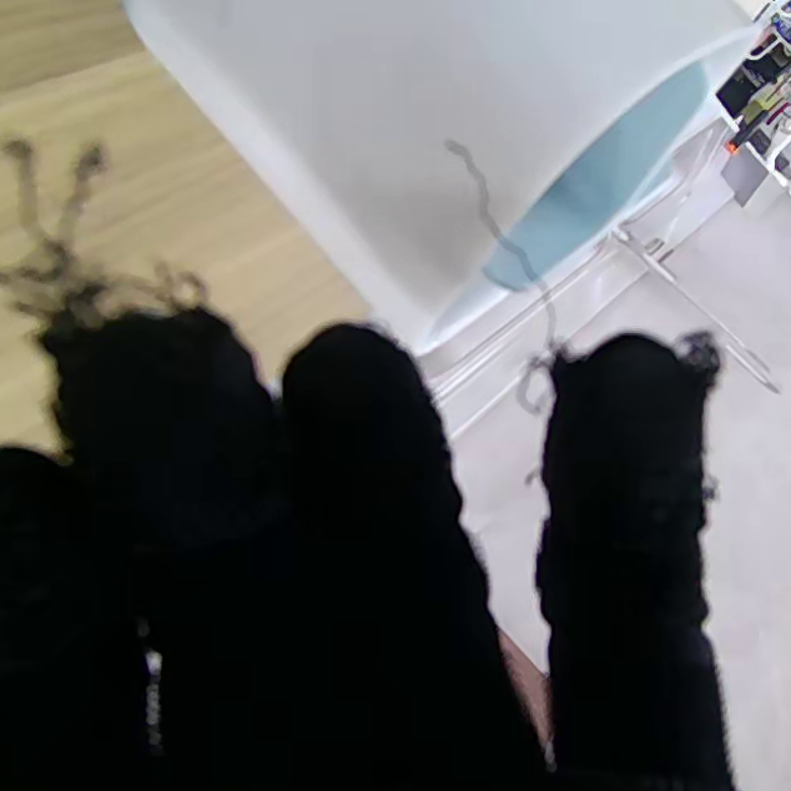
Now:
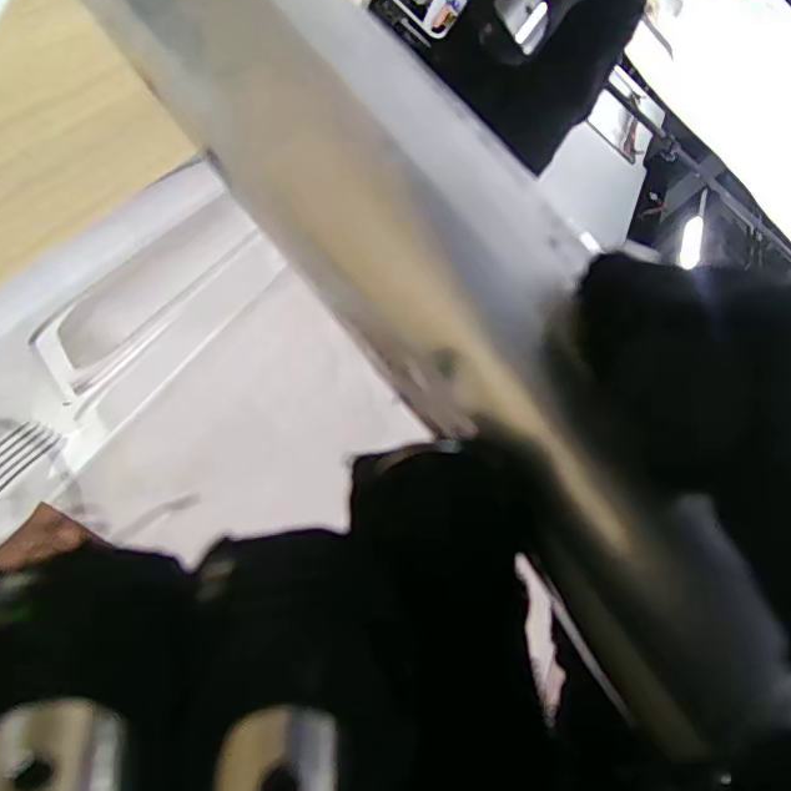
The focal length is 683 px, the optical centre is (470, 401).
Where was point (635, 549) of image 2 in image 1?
out of view
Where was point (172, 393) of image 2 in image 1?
[490, 418]
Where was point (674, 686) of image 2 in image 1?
out of view
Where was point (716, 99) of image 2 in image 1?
out of view
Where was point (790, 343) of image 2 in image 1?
on the gripper
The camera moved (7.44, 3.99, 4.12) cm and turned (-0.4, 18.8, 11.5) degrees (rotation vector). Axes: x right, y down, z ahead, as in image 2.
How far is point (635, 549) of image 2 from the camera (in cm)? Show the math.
In image 1: out of view, so can't triangulate
Depth ≈ 8.8 cm
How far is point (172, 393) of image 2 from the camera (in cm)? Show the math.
In image 1: (490, 418)
Lens distortion: small
Corrected for the turn = (490, 418) rotated by (0.4, -18.8, -11.5) degrees = (264, 433)
Parallax in x = 264 − 172 = 92 px
Pixels from centre = 264 − 470 = -206 px
Depth = (focal length × move right − pixels from centre × move ahead) / parallax = (683 × 7.44 − (-206) × 4.12) / 92 = (5081.52 − (-848.72)) / 92 = 5930.24 / 92 = 64.5 cm
